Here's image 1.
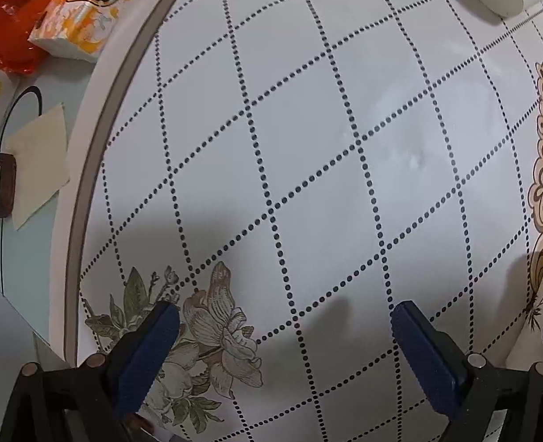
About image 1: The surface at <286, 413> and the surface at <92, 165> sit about 232 millimeters from each other.
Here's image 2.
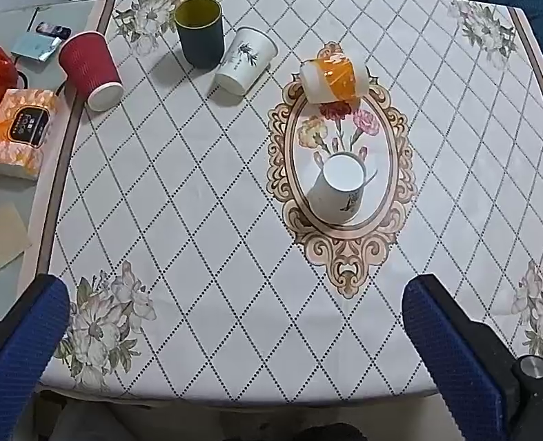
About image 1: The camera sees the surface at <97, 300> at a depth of 177 millimeters.
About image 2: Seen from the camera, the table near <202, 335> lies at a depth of 518 millimeters.
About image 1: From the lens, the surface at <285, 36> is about 147 millimeters away.
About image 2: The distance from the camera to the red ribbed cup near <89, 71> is 563 millimeters.
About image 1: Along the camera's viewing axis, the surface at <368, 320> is 147 millimeters out.
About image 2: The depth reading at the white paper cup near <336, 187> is 491 millimeters.
